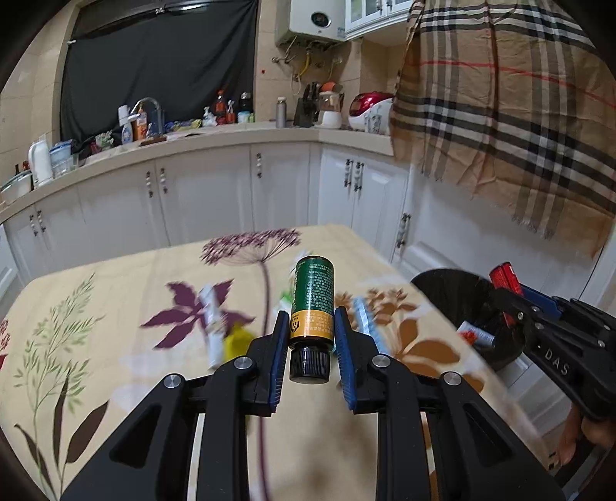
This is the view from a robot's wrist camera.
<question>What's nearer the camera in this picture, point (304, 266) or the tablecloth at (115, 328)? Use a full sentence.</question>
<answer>Between point (304, 266) and the tablecloth at (115, 328), the one more in the foreground is point (304, 266).</answer>
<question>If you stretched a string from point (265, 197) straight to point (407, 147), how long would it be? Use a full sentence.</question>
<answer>Measured point to point, point (265, 197) and point (407, 147) are 737 millimetres apart.</answer>
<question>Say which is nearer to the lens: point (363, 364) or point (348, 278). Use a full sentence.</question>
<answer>Between point (363, 364) and point (348, 278), the one that comes first in depth is point (363, 364).</answer>
